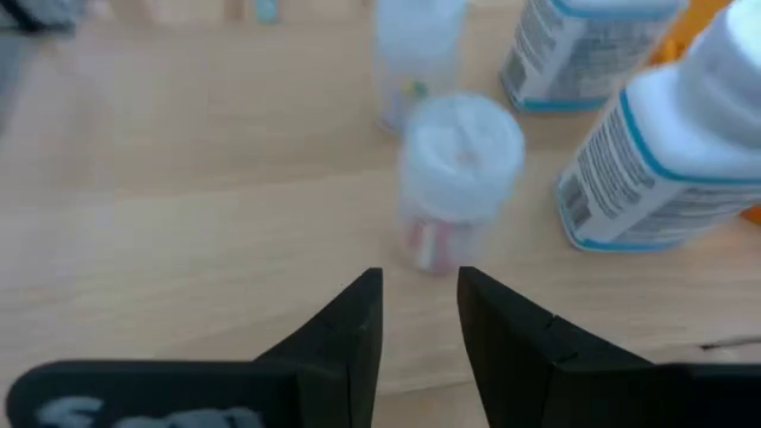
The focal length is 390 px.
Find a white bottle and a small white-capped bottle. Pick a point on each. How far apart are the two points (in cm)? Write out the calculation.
White bottle: pixel (661, 176), depth ≈ 10.7 cm
Small white-capped bottle: pixel (460, 161), depth ≈ 10.0 cm
Gap in the image plane ≈ 5.8 cm
Depth gap = 10.7 − 10.0 = 0.7 cm
Straight-line distance = √(gap in the image plane² + depth gap²) = √(5.8² + 0.7²) = 5.8 cm
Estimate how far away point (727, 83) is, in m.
0.090
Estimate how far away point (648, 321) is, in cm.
13.9
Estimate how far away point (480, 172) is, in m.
0.099
